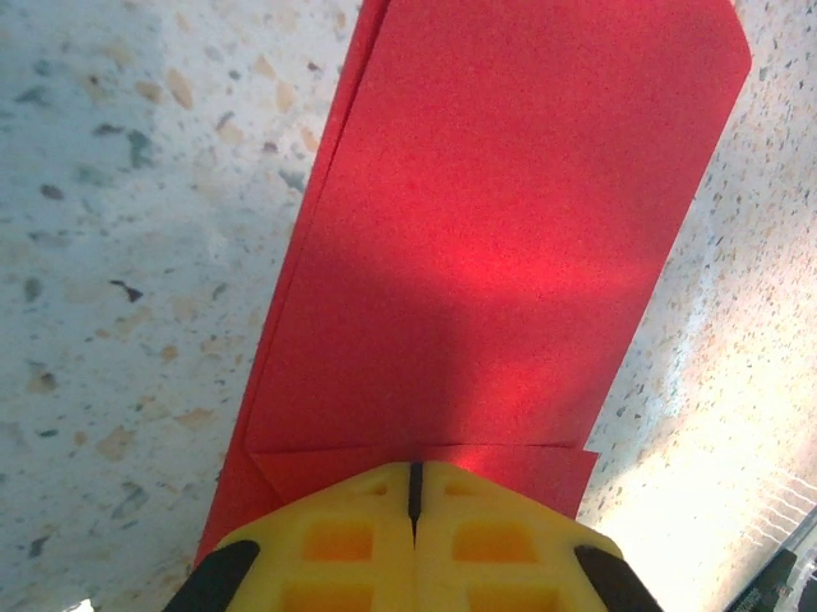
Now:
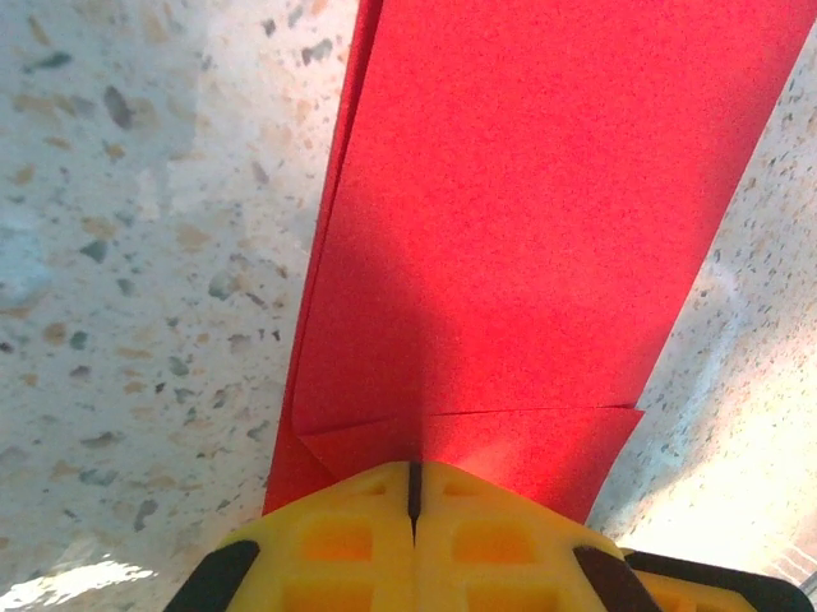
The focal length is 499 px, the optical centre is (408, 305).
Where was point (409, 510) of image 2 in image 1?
on the gripper
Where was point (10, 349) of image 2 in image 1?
out of view
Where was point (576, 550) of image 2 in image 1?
on the gripper
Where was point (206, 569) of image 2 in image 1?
on the gripper
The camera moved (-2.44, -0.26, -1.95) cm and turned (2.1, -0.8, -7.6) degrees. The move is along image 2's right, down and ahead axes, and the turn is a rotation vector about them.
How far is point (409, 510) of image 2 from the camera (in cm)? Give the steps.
In image 1: it moves with the camera, so can't triangulate
Depth ~ 7.1 cm
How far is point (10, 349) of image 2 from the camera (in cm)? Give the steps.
In image 1: out of view, so can't triangulate
Depth ~ 5.2 cm
